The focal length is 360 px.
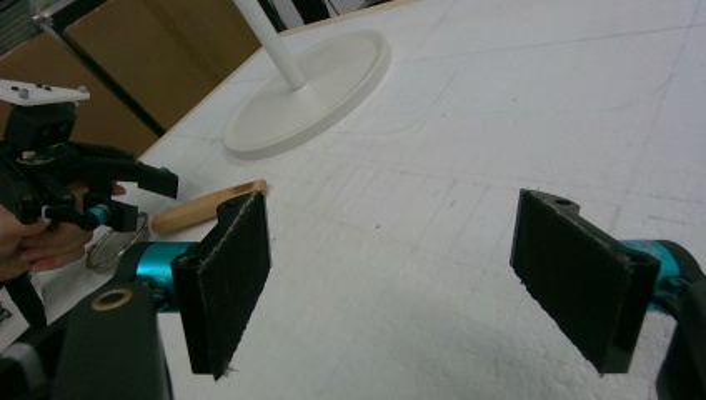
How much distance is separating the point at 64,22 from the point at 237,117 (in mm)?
1796

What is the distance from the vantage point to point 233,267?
0.081m

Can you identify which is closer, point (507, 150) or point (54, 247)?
point (507, 150)

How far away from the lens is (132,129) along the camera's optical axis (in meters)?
1.728

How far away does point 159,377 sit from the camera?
4.7cm

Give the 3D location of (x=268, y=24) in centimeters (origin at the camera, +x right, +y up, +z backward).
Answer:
(-8.3, 17.4, -35.7)

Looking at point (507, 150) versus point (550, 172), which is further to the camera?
point (507, 150)

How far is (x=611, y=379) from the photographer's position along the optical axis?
0.378 ft

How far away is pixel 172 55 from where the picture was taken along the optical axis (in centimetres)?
172.9

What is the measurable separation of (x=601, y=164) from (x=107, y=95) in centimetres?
196.1

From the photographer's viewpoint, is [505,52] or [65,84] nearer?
[505,52]

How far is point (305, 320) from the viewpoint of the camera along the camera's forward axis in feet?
0.628

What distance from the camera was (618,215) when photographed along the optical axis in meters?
0.149

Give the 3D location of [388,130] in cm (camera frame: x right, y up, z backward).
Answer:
(2.7, 5.2, -27.6)

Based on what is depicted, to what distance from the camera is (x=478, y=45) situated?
296 millimetres

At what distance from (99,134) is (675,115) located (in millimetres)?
2006

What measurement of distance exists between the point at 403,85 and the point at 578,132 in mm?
157

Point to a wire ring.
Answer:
(117,244)
